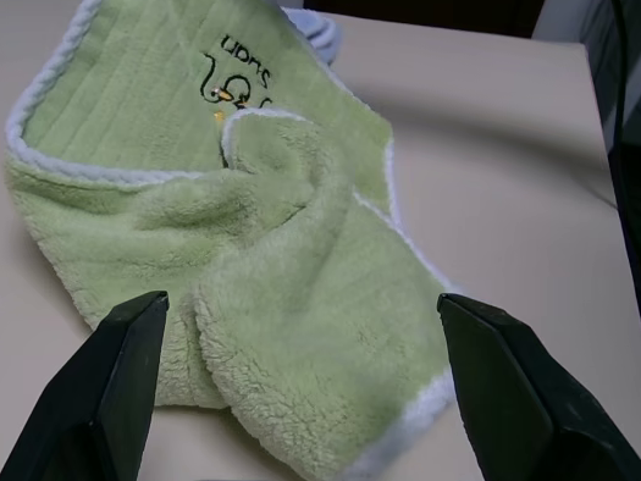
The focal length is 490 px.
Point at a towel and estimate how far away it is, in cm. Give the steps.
Position in the image: (224, 217)
Edges: (62, 41), (426, 426)
Span in pixels = √((426 - 62)² + (426 - 41)²) = 530 px
Physical span ≈ 24.0 cm
Depth = focal length × physical span / span in pixels = 490 × 24.0 / 530 = 22.2 cm
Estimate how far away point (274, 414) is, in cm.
17.2
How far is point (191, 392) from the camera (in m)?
0.196
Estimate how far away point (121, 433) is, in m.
0.086
